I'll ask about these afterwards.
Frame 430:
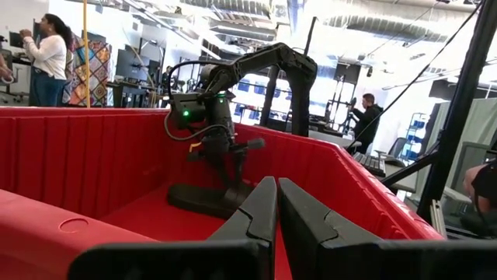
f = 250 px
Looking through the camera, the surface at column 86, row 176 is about 0.362 m away.
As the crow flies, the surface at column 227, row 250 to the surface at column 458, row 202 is 2.123 m.
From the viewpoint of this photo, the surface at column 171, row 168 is 0.590 m away.
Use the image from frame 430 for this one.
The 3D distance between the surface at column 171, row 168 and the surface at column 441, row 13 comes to 4.802 m.
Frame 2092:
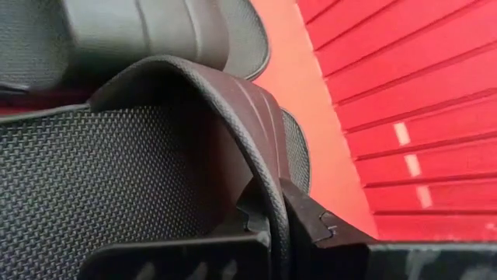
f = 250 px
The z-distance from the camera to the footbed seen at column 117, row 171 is 0.116 m.
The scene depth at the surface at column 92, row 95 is 0.111 m.
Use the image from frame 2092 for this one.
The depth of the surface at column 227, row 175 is 0.138 m.
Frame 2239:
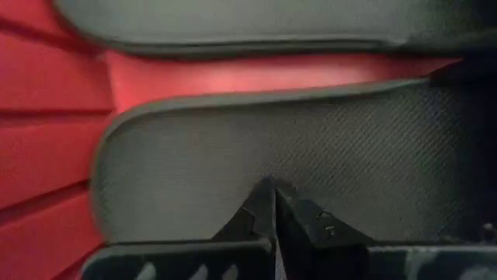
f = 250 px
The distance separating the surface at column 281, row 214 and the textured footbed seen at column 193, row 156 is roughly 0.055 m.
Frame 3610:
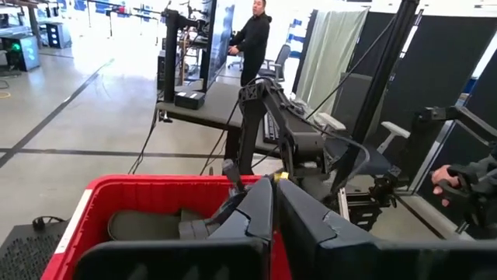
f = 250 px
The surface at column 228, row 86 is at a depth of 1.639 m.
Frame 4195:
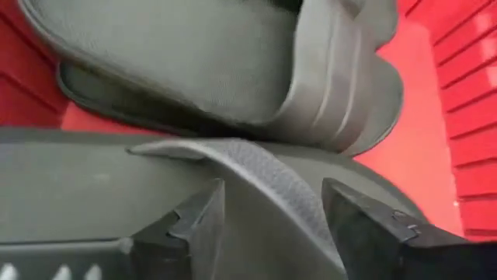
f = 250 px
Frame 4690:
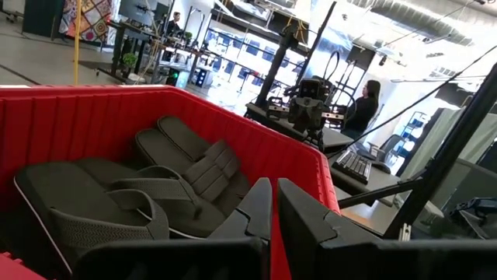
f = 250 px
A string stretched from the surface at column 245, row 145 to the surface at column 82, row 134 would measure 0.349 m.
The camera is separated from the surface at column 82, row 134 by 0.412 m.
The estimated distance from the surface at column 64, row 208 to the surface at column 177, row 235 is 0.136 m.
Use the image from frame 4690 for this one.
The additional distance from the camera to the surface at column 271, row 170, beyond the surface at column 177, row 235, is 0.313 m.
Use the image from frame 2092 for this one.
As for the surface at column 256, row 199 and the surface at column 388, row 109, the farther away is the surface at column 388, row 109.
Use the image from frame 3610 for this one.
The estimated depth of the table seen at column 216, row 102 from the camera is 1.337 m.
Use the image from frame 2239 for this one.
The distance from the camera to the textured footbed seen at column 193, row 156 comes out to 0.122 m.
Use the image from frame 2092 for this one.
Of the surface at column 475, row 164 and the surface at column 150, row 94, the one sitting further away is the surface at column 475, row 164.
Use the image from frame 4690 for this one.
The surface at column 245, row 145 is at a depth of 0.639 m.
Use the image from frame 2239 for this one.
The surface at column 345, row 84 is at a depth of 0.109 m.
